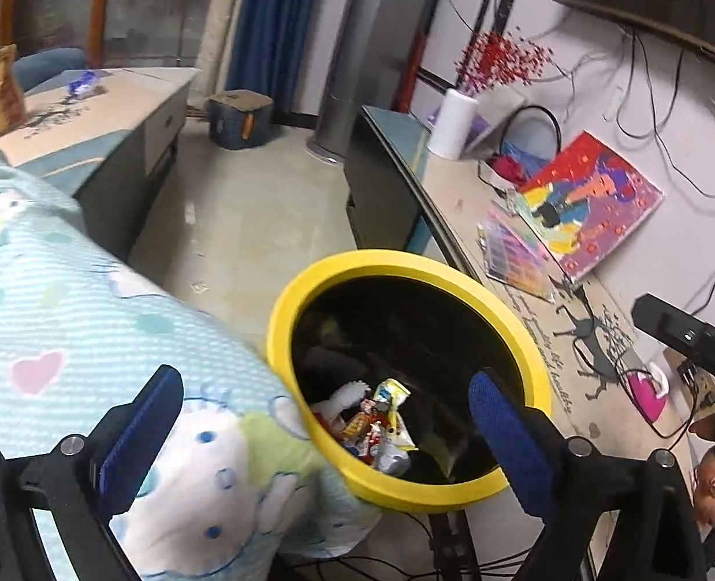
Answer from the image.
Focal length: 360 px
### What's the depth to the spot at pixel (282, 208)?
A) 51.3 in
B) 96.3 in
A)

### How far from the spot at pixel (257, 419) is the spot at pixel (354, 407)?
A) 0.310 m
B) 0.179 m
A)

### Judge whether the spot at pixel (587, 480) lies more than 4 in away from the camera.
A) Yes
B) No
B)

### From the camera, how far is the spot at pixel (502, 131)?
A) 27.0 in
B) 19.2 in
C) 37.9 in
C)

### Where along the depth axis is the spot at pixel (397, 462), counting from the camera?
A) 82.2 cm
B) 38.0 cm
B)

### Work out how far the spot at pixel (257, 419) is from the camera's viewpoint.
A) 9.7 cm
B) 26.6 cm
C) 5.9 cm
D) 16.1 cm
D)

